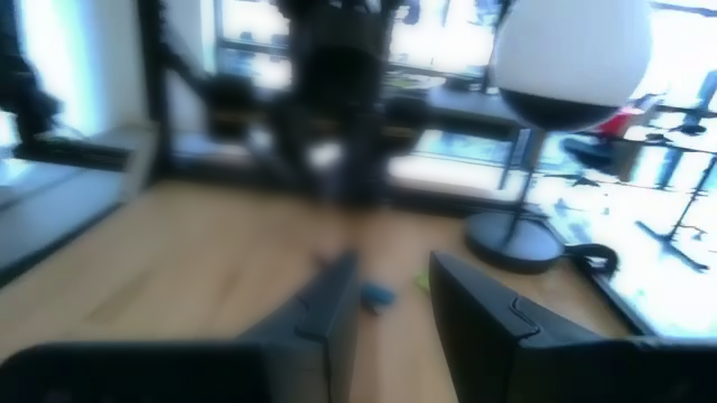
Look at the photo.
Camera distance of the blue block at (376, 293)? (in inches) 17.8 in
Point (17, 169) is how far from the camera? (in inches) 24.4 in
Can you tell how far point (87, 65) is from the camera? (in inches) 114.3 in
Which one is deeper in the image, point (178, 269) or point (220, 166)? point (220, 166)
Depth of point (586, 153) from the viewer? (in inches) 127.3 in
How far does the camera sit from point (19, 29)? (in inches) 23.4 in
